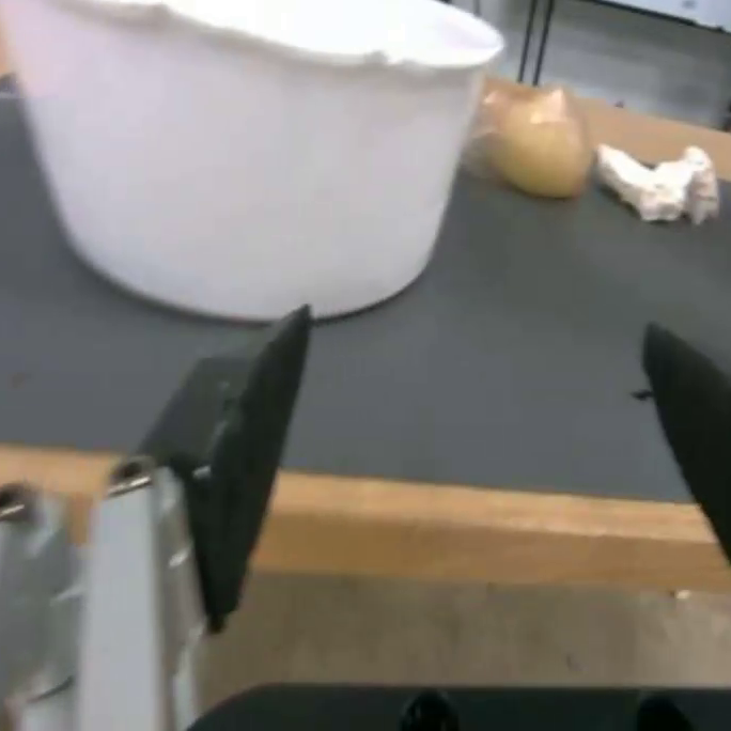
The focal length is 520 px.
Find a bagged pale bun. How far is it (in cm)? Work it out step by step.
Pixel: (540, 152)
Edges: (490, 162), (586, 136)
Size in the image = sqrt((586 - 490)**2 + (162 - 136)**2) = 99 px
True size ~ 7.8 cm
Depth = focal length * true size / size in the image = 520 * 7.8 / 99 = 41.0 cm
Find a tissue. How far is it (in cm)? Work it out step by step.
Pixel: (671, 189)
Edges: (603, 183), (717, 186)
Size in the image = sqrt((717 - 603)**2 + (186 - 183)**2) = 114 px
True size ~ 9.3 cm
Depth = focal length * true size / size in the image = 520 * 9.3 / 114 = 42.4 cm
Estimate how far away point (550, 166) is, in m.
0.39
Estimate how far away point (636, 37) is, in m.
2.87
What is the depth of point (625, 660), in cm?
104.4
